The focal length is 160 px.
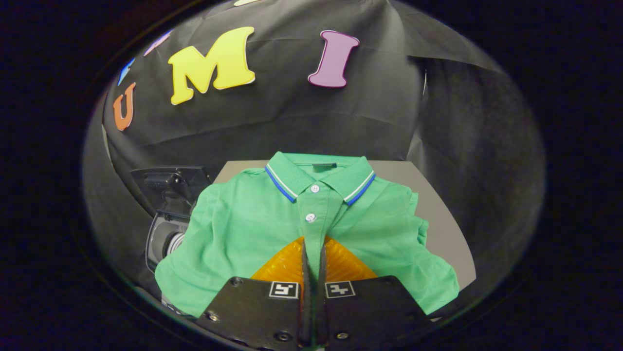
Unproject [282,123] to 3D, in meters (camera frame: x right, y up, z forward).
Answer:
(-0.126, 0.235, 0.550)

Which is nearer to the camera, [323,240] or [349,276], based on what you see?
[349,276]

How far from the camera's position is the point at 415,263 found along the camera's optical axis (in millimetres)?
103

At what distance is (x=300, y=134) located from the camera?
595 mm

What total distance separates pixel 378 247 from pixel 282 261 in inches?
3.33

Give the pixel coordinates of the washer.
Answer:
[168,229]

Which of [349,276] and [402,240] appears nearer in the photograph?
[349,276]

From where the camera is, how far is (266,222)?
14.6 cm

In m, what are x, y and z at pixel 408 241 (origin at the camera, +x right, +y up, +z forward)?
(0.091, -0.072, 0.122)

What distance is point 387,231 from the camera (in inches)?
5.25

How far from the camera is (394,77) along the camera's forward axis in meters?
0.40

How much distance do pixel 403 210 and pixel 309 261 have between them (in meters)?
0.12

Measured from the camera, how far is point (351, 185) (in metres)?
0.17

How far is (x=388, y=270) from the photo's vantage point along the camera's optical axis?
10.1 cm

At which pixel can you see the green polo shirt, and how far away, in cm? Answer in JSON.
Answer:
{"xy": [243, 229], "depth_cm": 13.8}

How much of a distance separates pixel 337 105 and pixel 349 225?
1.745ft

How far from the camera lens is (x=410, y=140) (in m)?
0.54

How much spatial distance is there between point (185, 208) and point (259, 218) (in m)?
0.35

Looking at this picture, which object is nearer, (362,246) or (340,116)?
(362,246)

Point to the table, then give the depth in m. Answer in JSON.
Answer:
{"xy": [438, 214], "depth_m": 0.152}
